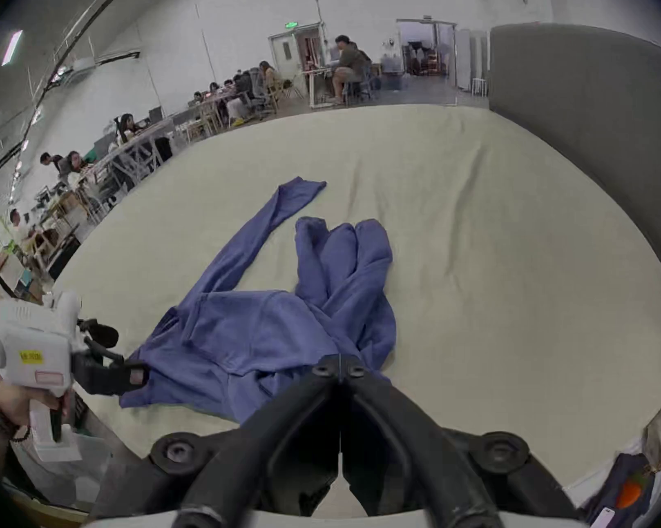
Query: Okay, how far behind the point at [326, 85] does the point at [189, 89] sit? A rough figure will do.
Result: by 1.4 metres
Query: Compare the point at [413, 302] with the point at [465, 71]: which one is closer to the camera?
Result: The point at [413, 302] is nearer.
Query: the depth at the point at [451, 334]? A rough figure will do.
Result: 0.2 metres or so.
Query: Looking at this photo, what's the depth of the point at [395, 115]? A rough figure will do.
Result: Roughly 0.9 metres.
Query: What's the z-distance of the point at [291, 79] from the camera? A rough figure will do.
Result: I'd estimate 5.2 metres.
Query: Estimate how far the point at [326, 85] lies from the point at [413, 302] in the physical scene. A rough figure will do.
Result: Best guess: 4.9 metres.
